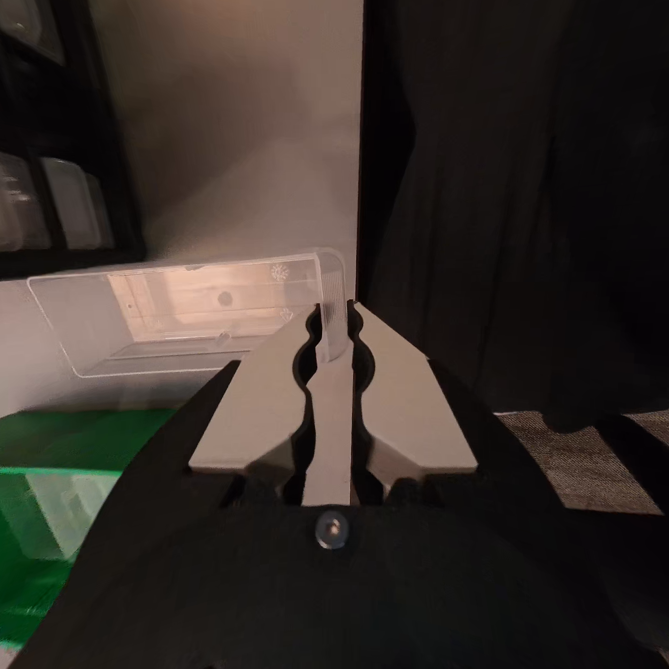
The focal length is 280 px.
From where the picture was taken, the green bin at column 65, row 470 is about 0.19 m away.
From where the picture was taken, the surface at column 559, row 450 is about 0.98 m away.
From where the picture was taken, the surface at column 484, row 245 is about 0.21 m away.
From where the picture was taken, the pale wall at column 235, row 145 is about 0.21 m away.
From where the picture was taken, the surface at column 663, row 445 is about 0.27 m away.
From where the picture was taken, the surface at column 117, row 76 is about 0.21 m away.
